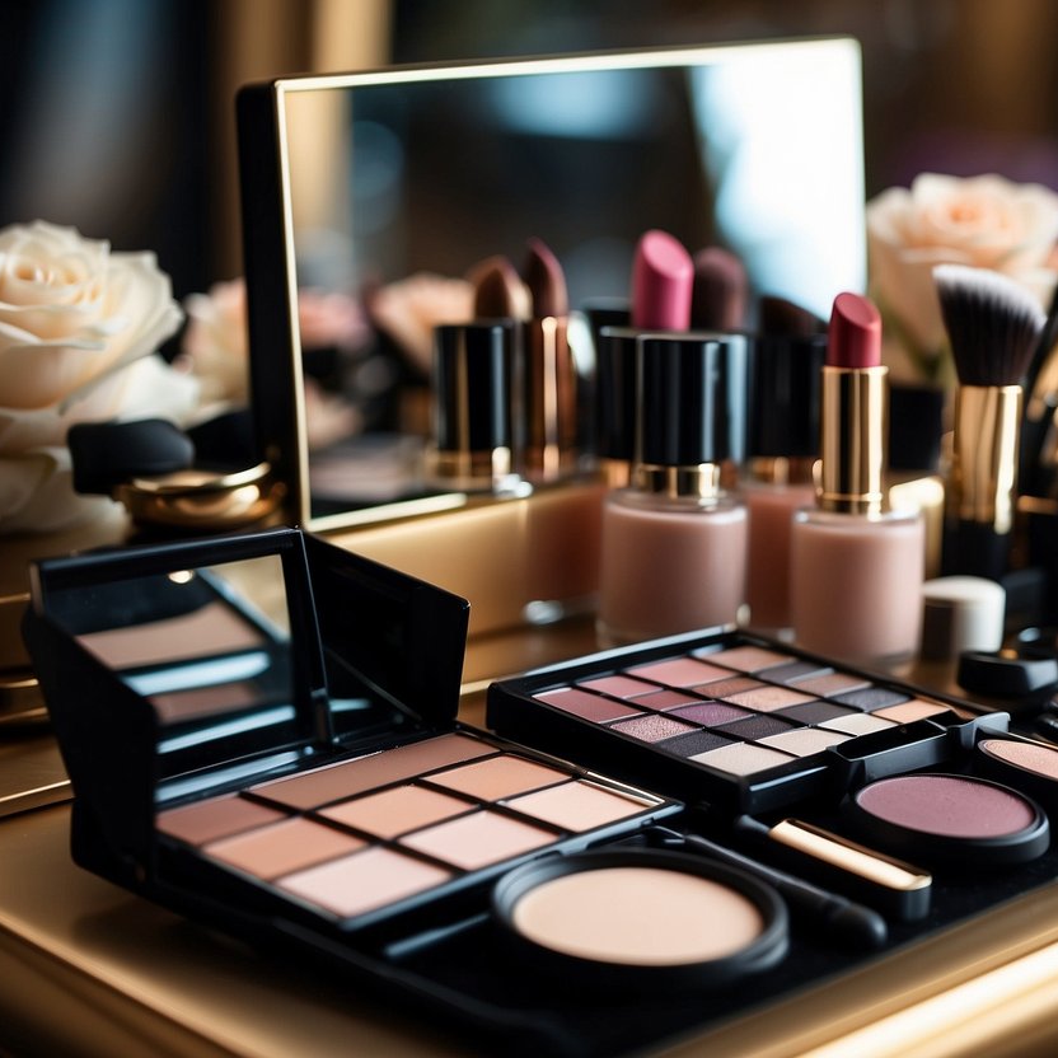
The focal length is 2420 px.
Question: Please report the distance between the lens and the eyeshadow palette seen at (731, 720).
Answer: about 57.5cm

Question: Please report the distance between the lens and the blush pan seen at (950, 819).
Answer: about 52.6cm

Question: Please report the distance between the lens and pixel (266, 403).
Answer: about 63.3cm

Question: Please report the distance between the lens and the makeup brush seen at (984, 411).
Answer: about 66.7cm

